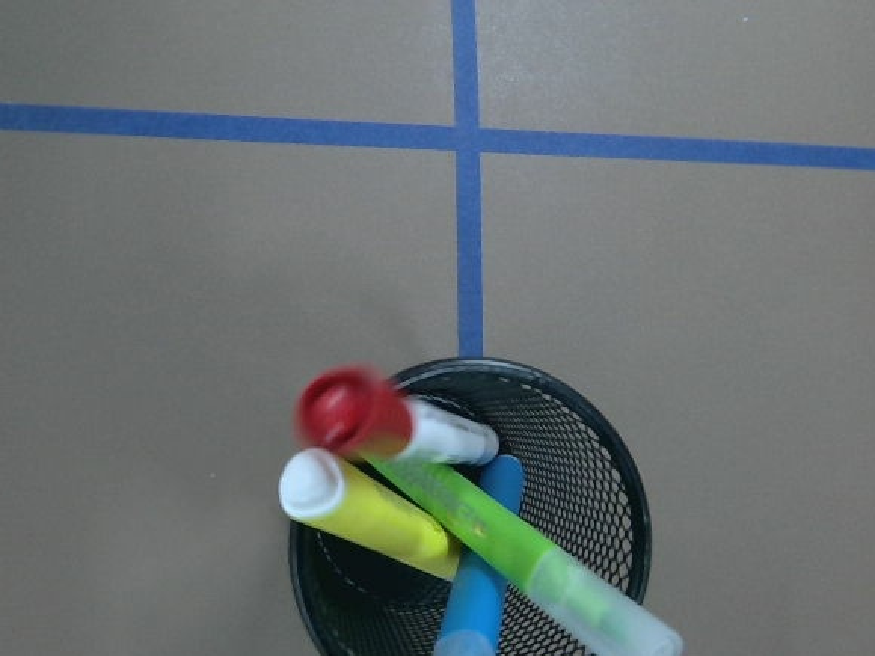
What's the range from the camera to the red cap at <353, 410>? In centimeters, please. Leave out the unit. 14.5
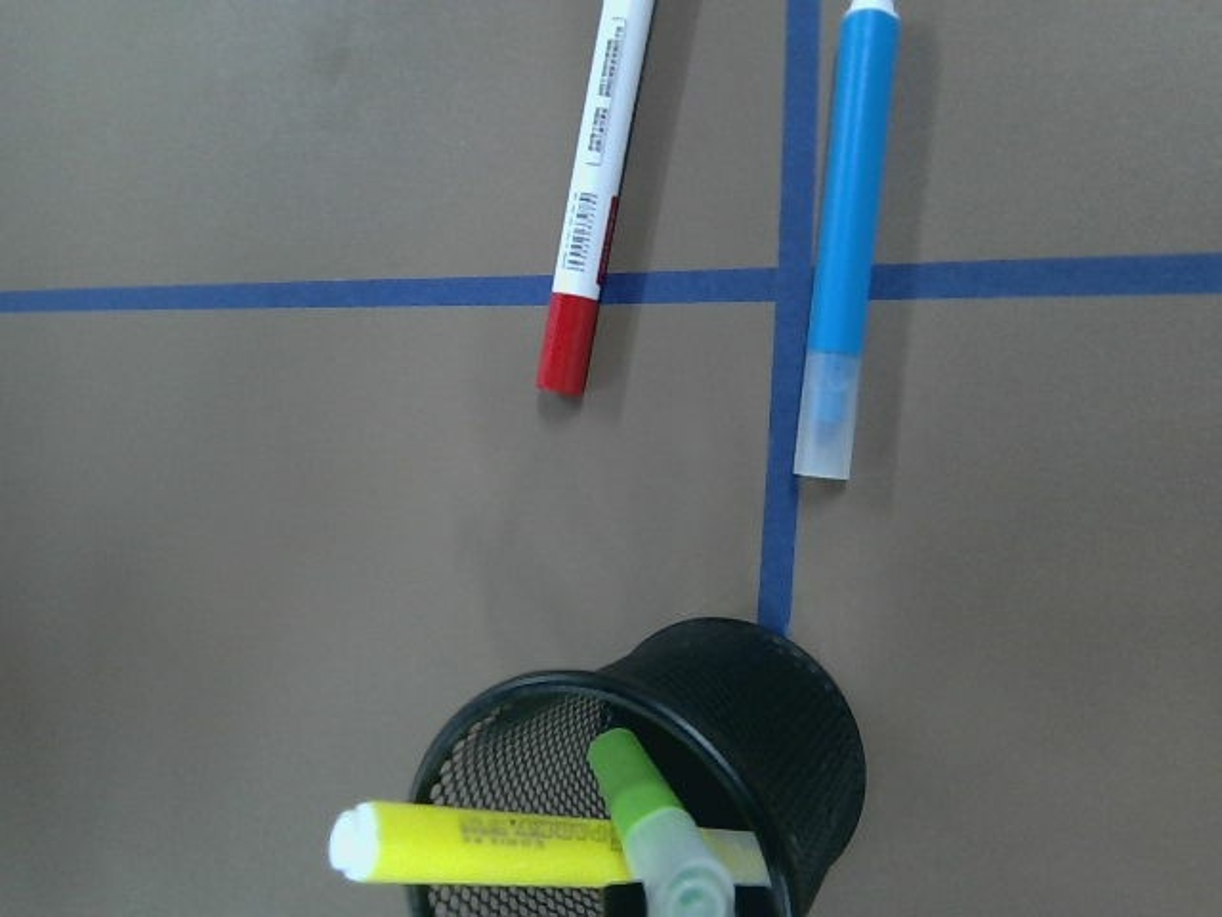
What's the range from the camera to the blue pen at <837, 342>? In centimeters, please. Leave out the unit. 24.1
